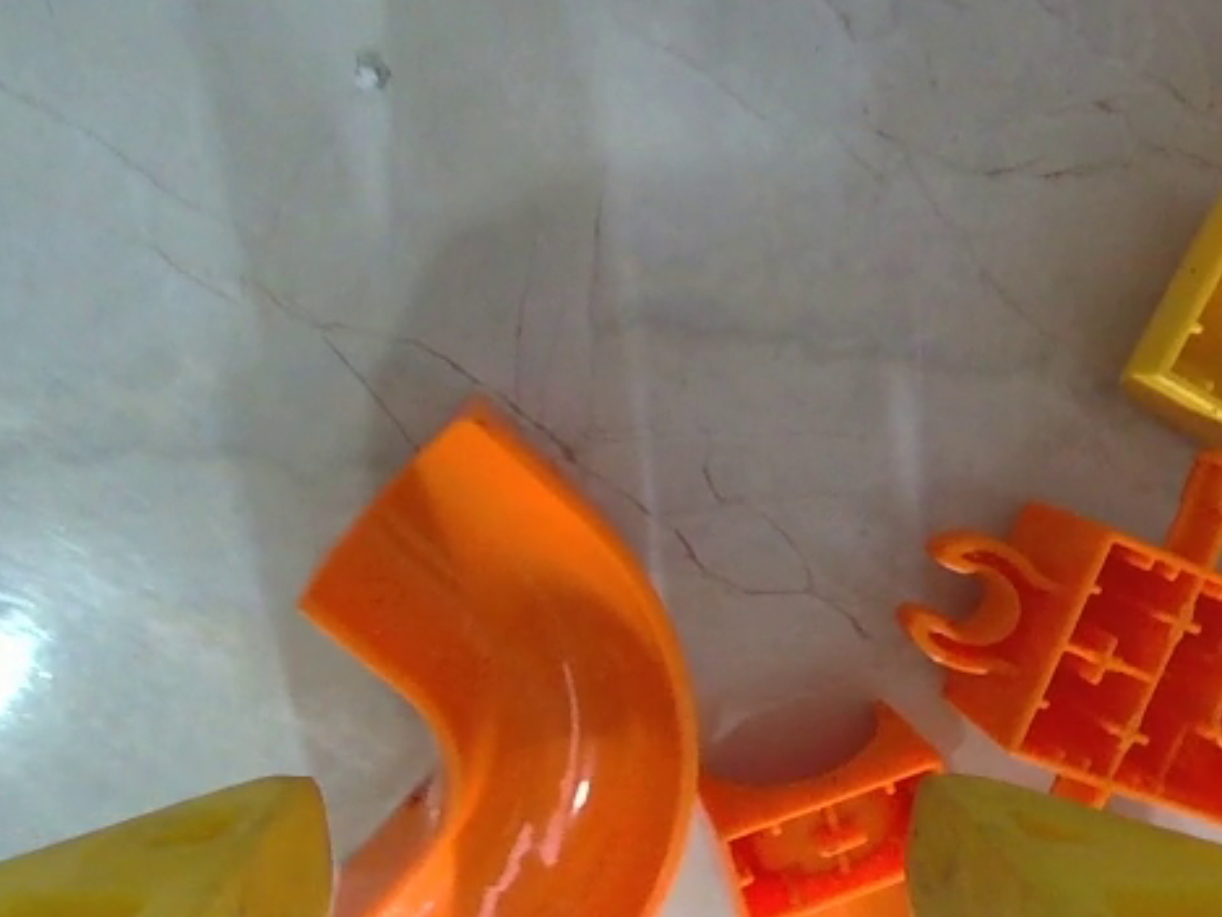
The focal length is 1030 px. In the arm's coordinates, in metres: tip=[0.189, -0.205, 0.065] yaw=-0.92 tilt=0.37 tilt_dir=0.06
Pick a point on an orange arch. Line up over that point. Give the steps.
Orange arch: at (545, 730)
Going straight down, the gripper lands at: (552, 687)
Offset right in the image ≈ -0.001 m
Offset up in the image ≈ -0.006 m
Image right, in the arm's axes = (cos(yaw), sin(yaw)) = (cos(-0.92), sin(-0.92)) = (0.606, -0.796)
Image up, in the arm's axes = (-sin(yaw), cos(yaw)) = (0.796, 0.606)
Move = offset right × image right + offset up × image up = -0.001 × (0.606, -0.796) + (-0.006) × (0.796, 0.606) = (-0.005, -0.003) m
Goal = tip + move = (0.189, -0.205) + (-0.005, -0.003) = (0.184, -0.208) m
Distance to move = √((-0.005)² + (-0.003)²) = 0.006 m
Lined up to begin with (within 0.02 m)? 0.006 < 0.02, so yes
